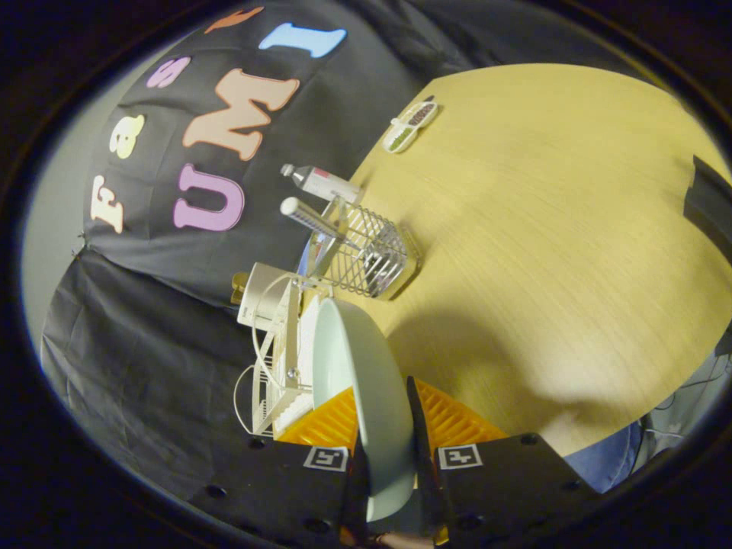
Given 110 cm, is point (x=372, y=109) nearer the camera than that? Yes.
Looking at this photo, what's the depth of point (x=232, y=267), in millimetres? 1005 mm.
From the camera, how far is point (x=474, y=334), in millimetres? 168 mm.
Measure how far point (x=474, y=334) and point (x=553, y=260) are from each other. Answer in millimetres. 85 mm.
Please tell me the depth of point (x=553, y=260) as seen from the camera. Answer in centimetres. 12.8 cm.
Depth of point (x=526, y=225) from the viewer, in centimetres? 15.6 cm.
